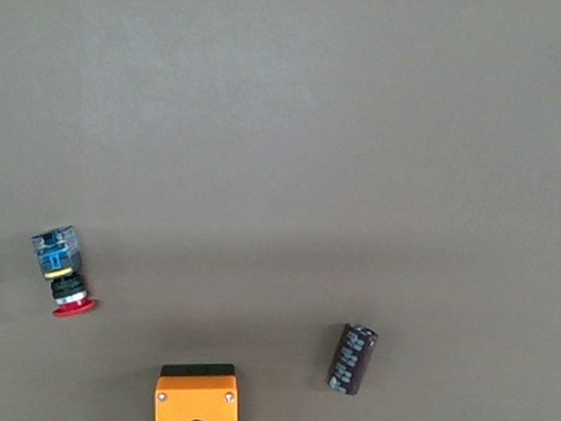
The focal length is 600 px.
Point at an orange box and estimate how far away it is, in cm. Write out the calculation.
Pixel: (196, 397)
Edges: (156, 418), (236, 418)
Size in the image = 236 − 156 = 80 px
Physical size ≈ 7.0 cm
Depth = focal length × physical size ÷ size in the image = 600 × 7.0 ÷ 80 = 52.5 cm
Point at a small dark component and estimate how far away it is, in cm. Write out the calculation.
Pixel: (356, 340)
Edges: (339, 390), (362, 328)
Size in the image = √((362 − 339)² + (390 − 328)²) = 66 px
Physical size ≈ 6.3 cm
Depth = focal length × physical size ÷ size in the image = 600 × 6.3 ÷ 66 = 57.3 cm
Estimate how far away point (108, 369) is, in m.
0.576
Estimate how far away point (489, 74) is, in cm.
54.9
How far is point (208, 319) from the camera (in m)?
0.573
